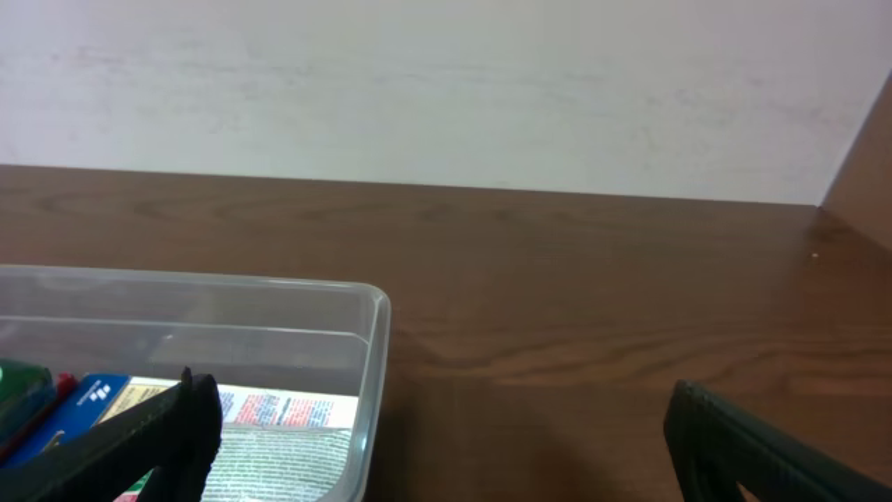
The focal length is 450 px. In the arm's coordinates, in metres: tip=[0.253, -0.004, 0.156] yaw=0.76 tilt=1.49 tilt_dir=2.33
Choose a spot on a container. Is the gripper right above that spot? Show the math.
Container: pixel (273, 333)
Where the gripper would land: below the image
Gap right in the image ≈ -0.106 m
Gap up in the image ≈ 0.156 m
Image right, in the arm's axes = (cos(yaw), sin(yaw)) = (cos(0.76), sin(0.76)) = (0.725, 0.689)
Image up, in the arm's axes = (-sin(yaw), cos(yaw)) = (-0.689, 0.725)
Move = gap right × image right + gap up × image up = -0.106 × (0.725, 0.689) + 0.156 × (-0.689, 0.725) = (-0.184, 0.040) m
New position = tip + move = (0.253, -0.004) + (-0.184, 0.040) = (0.069, 0.036) m
Length of the move = √((-0.184)² + 0.040²) = 0.188 m
Lined up (within 0.02 m)? 0.188 ≥ 0.02, so no
